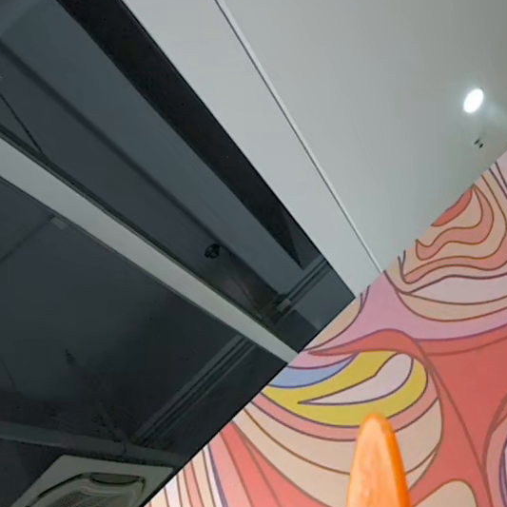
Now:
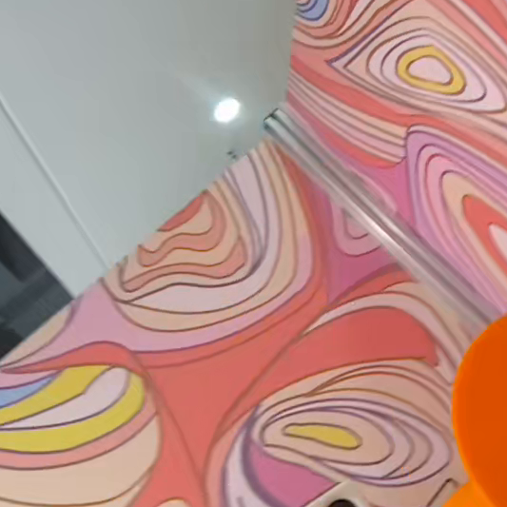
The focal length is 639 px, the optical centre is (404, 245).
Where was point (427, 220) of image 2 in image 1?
out of view
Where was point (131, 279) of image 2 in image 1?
[410, 271]
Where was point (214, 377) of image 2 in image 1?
[490, 366]
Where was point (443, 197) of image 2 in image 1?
out of view
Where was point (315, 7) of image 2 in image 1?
out of view
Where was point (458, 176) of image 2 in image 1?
out of view
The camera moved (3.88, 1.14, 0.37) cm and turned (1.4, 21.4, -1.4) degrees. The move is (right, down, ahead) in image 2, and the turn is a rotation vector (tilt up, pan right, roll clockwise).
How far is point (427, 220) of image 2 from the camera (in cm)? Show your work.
Match in image 1: out of view, so can't triangulate
Depth ≈ 90.3 cm
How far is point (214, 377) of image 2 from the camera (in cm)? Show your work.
Match in image 1: (490, 366)
Lens distortion: small, but non-square pixels can throw off triangulation
Depth ≈ 84.3 cm
